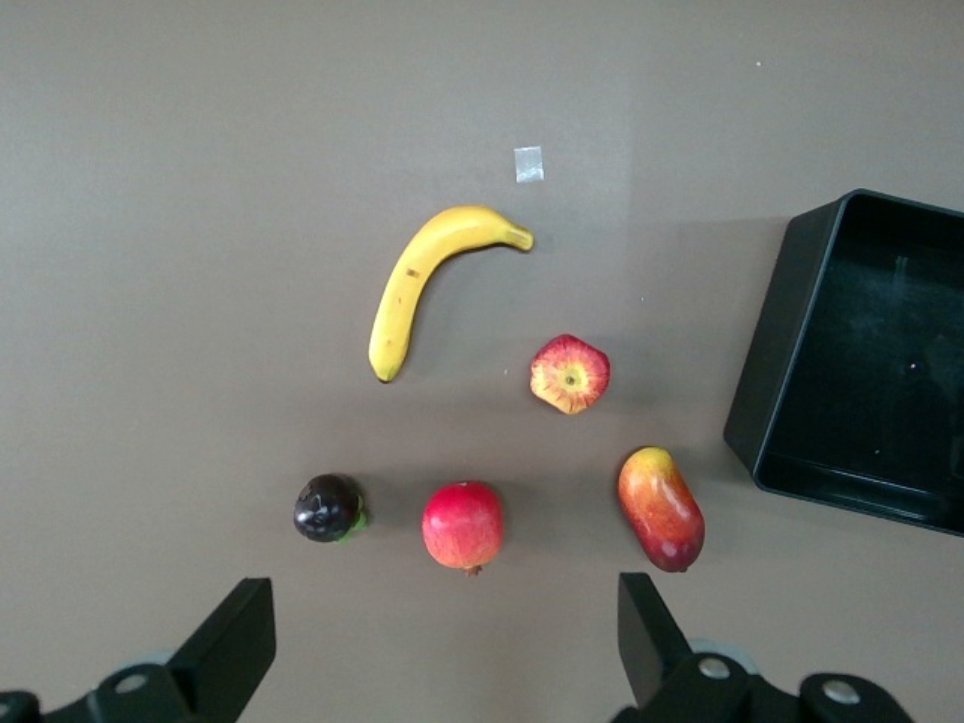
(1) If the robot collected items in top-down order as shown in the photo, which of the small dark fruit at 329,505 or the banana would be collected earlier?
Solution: the banana
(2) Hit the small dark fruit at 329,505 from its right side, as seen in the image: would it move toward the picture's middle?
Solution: no
